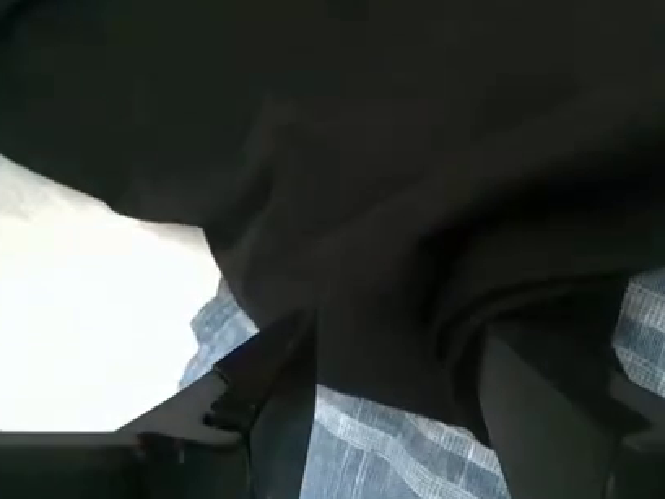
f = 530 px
### Say how much deeper the point at column 28, row 267 sits than the point at column 626, row 395. Reply in plain English.
About 0.35 metres further away.

### Need depth of the point at column 166, row 394 from the camera. Reply in plain English.
I'd say 0.37 metres.

### Please compute the straight-line distance between the point at column 166, row 394 and the point at column 69, row 374. Reply in plain English.
The distance is about 0.09 metres.

